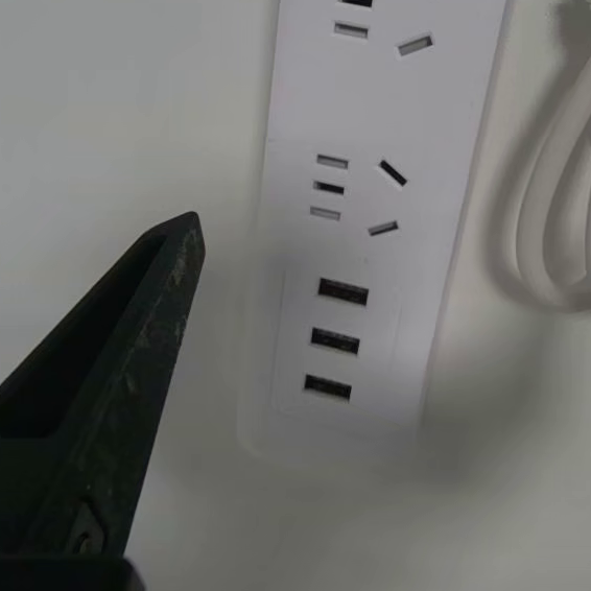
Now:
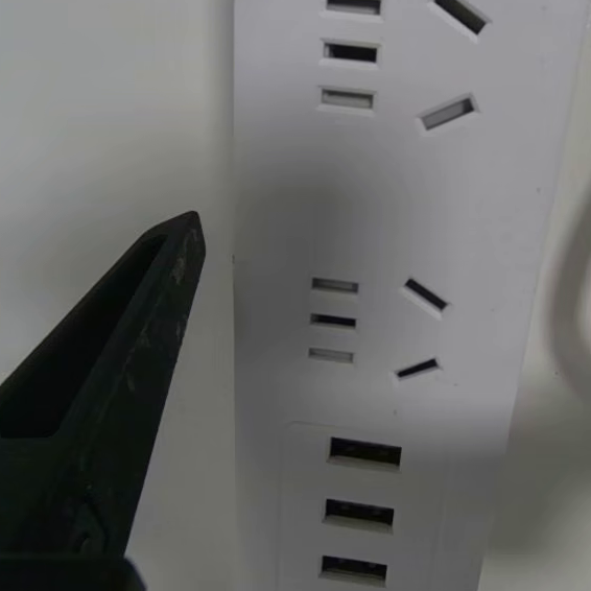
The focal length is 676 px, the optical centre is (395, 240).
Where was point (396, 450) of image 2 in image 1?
[365, 292]
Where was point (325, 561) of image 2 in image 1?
[307, 379]
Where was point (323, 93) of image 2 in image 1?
[336, 26]
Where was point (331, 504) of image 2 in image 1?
[316, 332]
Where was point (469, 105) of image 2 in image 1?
[429, 41]
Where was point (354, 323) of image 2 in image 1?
[343, 190]
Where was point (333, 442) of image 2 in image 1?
[321, 281]
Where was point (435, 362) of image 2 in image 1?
[396, 225]
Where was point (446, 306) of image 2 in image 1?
[406, 182]
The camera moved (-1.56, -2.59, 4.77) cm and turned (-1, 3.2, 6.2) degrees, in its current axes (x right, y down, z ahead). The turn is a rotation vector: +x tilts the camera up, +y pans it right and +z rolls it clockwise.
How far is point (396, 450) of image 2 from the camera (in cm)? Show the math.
In image 1: (365, 292)
Lens distortion: small
Without the rotation = (365, 292) rotated by (1, -3.2, -6.2) degrees = (332, 285)
Parallax in y = 285 − 450 = -165 px
Pixels from centre = 285 − 240 = 45 px
Depth = (focal length × move down − pixels from centre × move ahead) / parallax = (676 × (-2.59) − 45 × 4.77) / (-165) = (-1750.84 − 214.65) / (-165) = -1965.49 / (-165) = 11.9 cm
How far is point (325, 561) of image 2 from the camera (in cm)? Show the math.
In image 1: (307, 379)
Lens distortion: small
Without the rotation = (307, 379) rotated by (1, -3.2, -6.2) degrees = (284, 379)
Parallax in y = 379 − 561 = -182 px
Pixels from centre = 379 − 240 = 139 px
Depth = (focal length × move down − pixels from centre × move ahead) / parallax = (676 × (-2.59) − 139 × 4.77) / (-182) = (-1750.84 − 663.03) / (-182) = -2413.87 / (-182) = 13.3 cm
